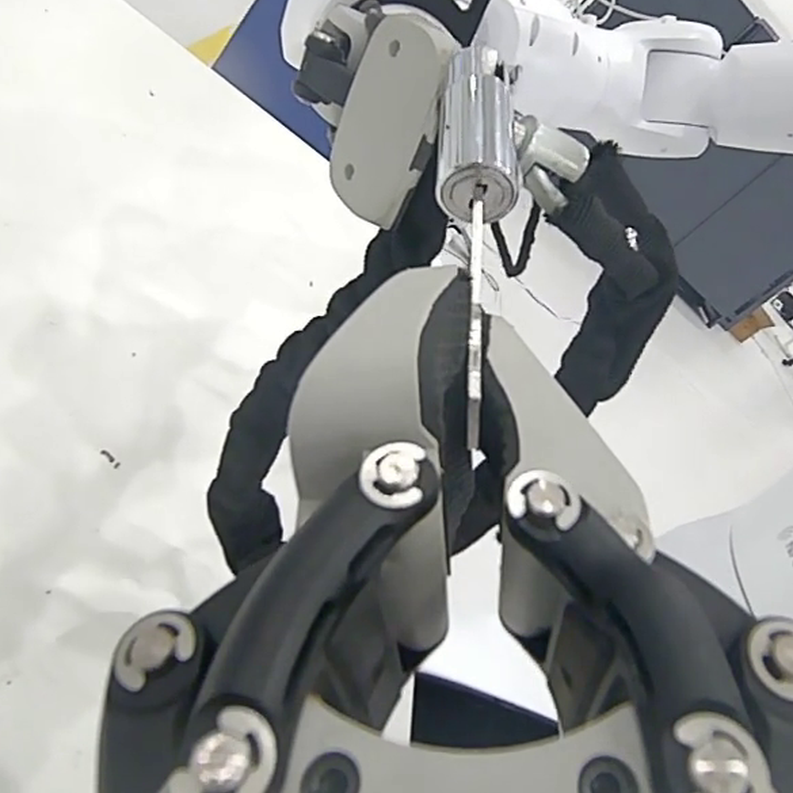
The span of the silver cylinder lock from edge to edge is 19 mm.
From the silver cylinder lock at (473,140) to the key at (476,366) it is 58 mm.
